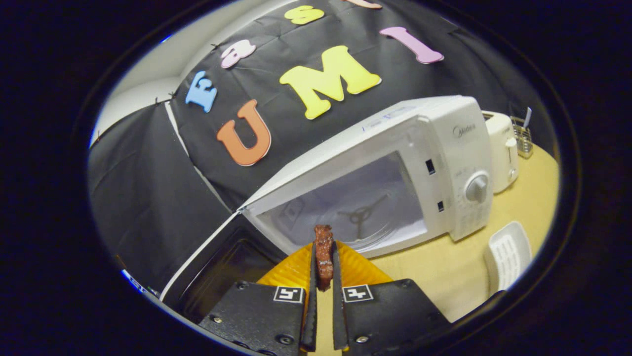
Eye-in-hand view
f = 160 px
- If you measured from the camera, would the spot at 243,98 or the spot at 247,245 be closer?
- The spot at 247,245
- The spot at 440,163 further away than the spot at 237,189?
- No
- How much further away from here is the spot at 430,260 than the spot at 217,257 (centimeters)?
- 3.4 cm
